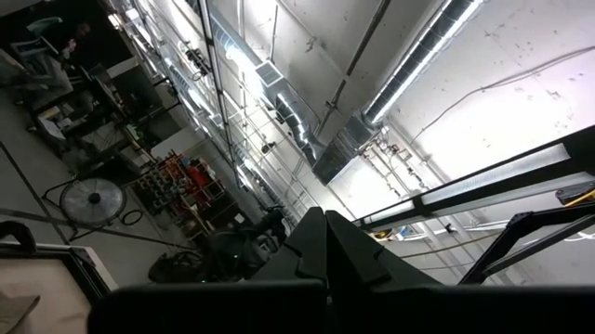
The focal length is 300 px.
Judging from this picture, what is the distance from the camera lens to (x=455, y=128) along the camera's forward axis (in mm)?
2559

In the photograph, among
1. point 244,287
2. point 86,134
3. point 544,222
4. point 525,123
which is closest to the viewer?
point 244,287

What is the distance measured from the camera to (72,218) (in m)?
2.75

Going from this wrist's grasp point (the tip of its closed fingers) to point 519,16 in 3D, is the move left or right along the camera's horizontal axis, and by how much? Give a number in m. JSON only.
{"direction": "right", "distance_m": 1.268}

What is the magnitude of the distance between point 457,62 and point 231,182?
4202mm

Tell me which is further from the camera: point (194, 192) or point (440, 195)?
point (194, 192)

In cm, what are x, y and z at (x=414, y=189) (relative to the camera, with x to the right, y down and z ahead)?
(126.2, 21.9, 332.6)

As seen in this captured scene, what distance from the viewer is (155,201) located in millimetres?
4670

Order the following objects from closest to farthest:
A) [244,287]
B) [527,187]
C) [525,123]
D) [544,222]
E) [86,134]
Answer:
[244,287] < [544,222] < [527,187] < [525,123] < [86,134]

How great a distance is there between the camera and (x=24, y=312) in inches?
18.43

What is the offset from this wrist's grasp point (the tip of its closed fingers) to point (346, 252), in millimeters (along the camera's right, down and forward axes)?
(1, 1, -35)

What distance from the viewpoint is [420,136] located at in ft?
9.64

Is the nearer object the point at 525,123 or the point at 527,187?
the point at 527,187

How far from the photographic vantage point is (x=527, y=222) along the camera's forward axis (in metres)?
0.90

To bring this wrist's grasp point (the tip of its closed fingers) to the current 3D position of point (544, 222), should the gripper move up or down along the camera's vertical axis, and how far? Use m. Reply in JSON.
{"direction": "down", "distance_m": 0.134}

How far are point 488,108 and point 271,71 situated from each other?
2.47 metres

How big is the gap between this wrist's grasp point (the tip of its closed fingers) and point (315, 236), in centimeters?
2.9

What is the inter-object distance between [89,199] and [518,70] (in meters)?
3.68

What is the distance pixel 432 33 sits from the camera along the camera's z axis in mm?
1819

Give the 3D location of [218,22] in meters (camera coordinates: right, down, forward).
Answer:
(-1.042, -1.895, 3.842)

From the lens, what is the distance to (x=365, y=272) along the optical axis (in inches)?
2.52

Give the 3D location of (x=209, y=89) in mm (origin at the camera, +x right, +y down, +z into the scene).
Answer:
(-1591, -1419, 5285)

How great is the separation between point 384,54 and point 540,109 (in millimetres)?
1251

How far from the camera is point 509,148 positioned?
2279mm

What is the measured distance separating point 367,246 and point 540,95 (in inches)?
95.30

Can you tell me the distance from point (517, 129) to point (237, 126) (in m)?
4.34

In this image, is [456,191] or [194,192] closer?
[456,191]
